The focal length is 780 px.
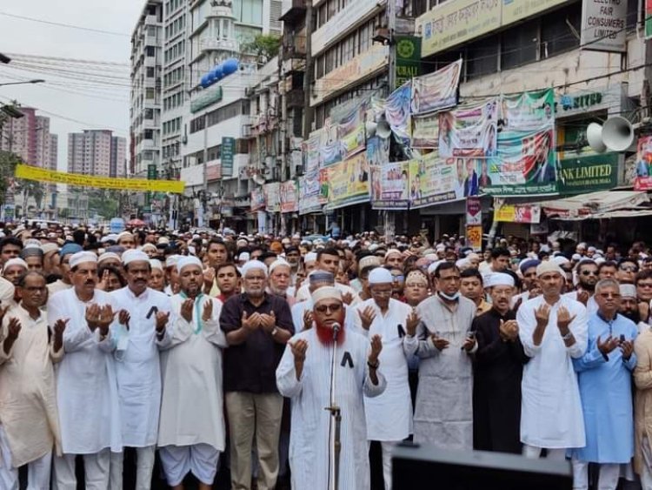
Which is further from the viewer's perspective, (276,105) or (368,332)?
(276,105)

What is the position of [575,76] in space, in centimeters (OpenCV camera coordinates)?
(598, -404, 1856)

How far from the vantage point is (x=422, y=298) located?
21.2 feet

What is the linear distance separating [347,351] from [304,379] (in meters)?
0.31

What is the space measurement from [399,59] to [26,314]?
21386mm

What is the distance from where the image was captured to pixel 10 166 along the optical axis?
122ft

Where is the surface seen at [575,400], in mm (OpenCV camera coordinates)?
(1828, 1138, 5672)

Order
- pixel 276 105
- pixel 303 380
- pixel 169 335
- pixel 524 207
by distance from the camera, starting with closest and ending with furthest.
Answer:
pixel 303 380, pixel 169 335, pixel 524 207, pixel 276 105

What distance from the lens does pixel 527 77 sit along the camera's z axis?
2070 centimetres

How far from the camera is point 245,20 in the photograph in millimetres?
73062

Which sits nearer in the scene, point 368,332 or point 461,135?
point 368,332

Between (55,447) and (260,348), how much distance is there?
158cm

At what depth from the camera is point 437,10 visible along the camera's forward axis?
25.0m

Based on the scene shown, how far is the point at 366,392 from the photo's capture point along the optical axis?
191 inches

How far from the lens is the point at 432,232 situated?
26.7 m

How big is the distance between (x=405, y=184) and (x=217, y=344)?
16.9m

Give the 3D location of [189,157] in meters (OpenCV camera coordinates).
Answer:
(-12.67, -8.04, 71.75)

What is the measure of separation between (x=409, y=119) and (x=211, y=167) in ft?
141

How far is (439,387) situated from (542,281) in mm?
1111

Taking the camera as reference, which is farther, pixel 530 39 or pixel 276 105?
pixel 276 105

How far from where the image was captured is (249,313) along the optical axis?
5660 mm

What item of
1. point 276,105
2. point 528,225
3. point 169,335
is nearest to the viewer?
point 169,335

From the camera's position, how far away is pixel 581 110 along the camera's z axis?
18.1m
